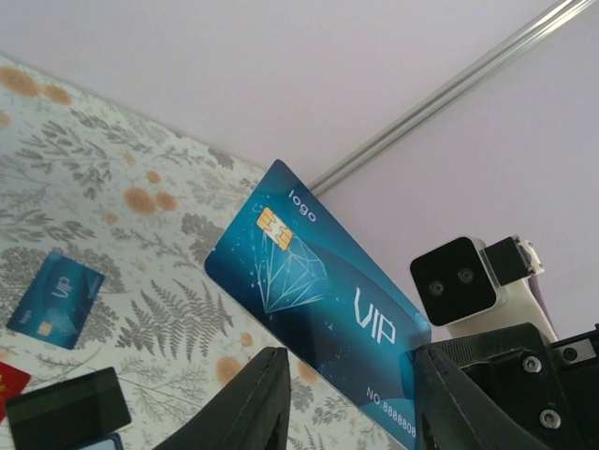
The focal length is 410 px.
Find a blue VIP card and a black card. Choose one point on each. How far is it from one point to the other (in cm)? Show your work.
Blue VIP card: at (53, 309), depth ~ 35.6 cm
Black card: at (65, 414), depth ~ 32.1 cm
Gap in the image plane ~ 8.4 cm
Depth gap = 35.6 - 32.1 = 3.5 cm
Total distance = sqrt(gap in the image plane**2 + depth gap**2) = sqrt(8.4**2 + 3.5**2) = 9.1 cm
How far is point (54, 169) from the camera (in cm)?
43.0
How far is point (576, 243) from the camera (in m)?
0.635
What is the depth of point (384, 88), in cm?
72.9
